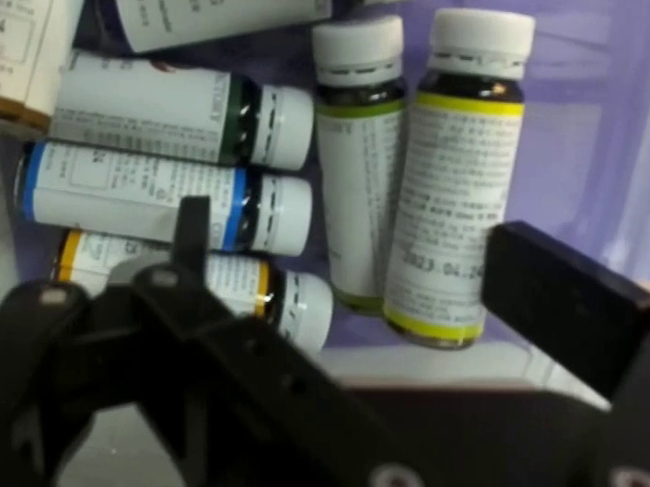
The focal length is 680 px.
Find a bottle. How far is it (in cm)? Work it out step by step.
Pixel: (467, 110)
Opposite edges: (433, 346), (481, 10)
Size in the image = sqrt((481 - 433)^2 + (346 - 10)^2) = 339 px
True size ≈ 8.1 cm
Distance = focal length * true size / size in the image = 680 * 8.1 / 339 = 16.2 cm
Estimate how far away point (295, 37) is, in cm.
17.7
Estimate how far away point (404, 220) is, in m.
0.165
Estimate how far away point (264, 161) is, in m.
0.171
